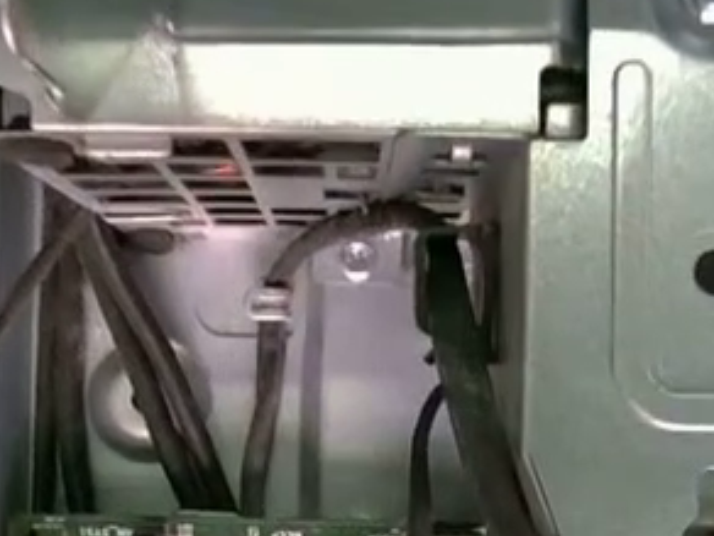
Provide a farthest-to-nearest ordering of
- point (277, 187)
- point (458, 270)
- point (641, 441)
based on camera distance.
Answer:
point (277, 187), point (458, 270), point (641, 441)

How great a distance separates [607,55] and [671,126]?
1.2 cm

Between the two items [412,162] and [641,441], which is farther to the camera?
[412,162]

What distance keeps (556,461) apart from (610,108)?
0.149 feet

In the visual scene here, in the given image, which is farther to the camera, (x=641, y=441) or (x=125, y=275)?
(x=125, y=275)

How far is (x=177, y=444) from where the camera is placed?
211 millimetres

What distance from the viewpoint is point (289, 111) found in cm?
12.9

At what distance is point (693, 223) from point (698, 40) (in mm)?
24

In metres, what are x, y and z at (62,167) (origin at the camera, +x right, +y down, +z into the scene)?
(-0.043, -0.014, 0.141)

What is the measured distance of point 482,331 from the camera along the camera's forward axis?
5.45 inches

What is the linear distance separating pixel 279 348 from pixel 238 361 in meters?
0.011

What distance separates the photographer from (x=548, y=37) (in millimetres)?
130

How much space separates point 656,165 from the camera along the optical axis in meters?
0.126

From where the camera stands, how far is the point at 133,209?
0.190m

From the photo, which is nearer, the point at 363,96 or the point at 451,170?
the point at 363,96

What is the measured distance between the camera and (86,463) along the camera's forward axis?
0.217m

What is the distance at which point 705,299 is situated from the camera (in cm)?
12.4

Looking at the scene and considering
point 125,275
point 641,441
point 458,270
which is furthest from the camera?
point 125,275

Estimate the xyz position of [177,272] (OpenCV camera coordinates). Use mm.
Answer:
(-41, 1, 223)

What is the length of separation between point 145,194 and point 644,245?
0.092 metres

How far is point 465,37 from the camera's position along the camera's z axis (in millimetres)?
129

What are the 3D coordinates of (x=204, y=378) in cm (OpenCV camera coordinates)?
(-3.5, 2.5, 22.1)
